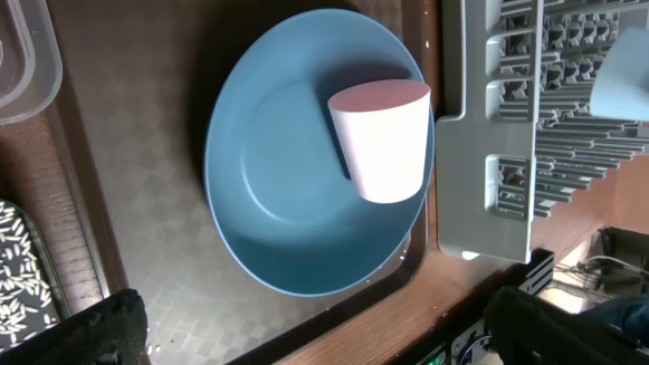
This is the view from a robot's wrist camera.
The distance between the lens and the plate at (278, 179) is 28.5 cm.
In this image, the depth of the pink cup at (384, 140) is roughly 25.8 cm.
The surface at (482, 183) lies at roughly 37.2 cm from the camera.
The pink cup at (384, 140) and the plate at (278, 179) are 8.8 cm apart.
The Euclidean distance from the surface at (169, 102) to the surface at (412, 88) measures 17.1 cm.
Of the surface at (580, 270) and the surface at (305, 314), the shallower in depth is the surface at (305, 314).
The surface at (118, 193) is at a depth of 21.8 cm.
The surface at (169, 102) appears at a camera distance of 22.7 cm.
